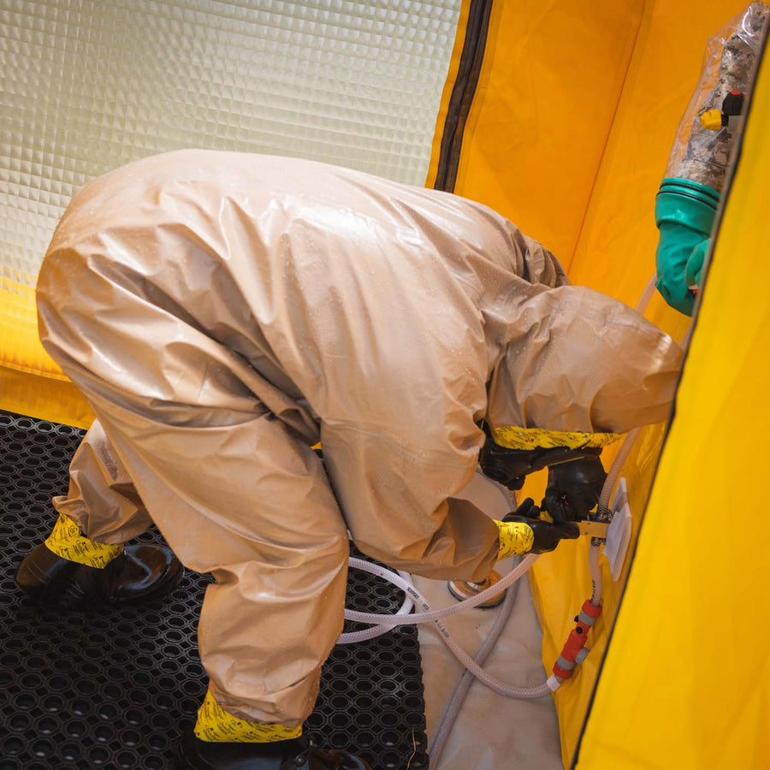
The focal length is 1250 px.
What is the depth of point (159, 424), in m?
1.823
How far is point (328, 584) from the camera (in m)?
1.915
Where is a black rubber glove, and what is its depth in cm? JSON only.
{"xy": [542, 527], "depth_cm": 213.6}
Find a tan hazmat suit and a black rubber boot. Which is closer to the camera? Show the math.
Tan hazmat suit: at (299, 366), depth ~ 182.2 cm
Black rubber boot: at (97, 583), depth ~ 233.8 cm
Depths: 182.2 < 233.8
Answer: tan hazmat suit
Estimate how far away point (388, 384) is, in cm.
182.0
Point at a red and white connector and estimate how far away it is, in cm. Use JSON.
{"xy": [574, 645], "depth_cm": 229.7}
